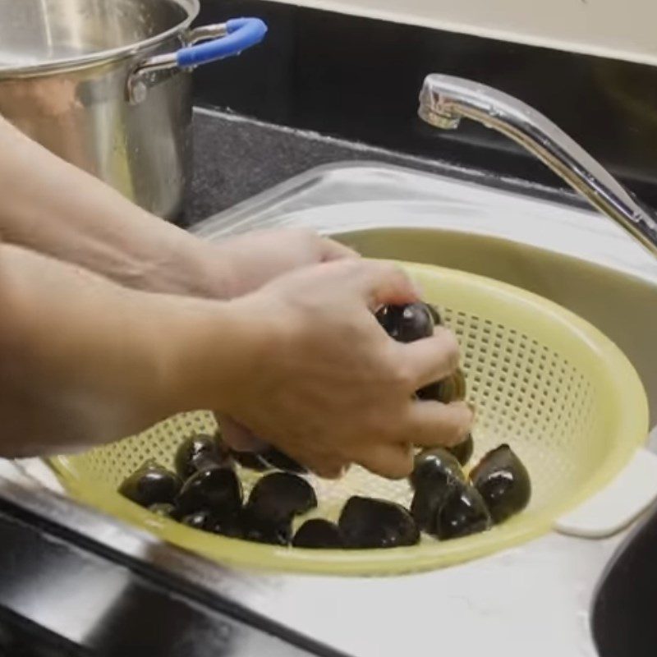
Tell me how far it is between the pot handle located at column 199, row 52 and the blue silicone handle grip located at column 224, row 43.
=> 0.02 metres or so.
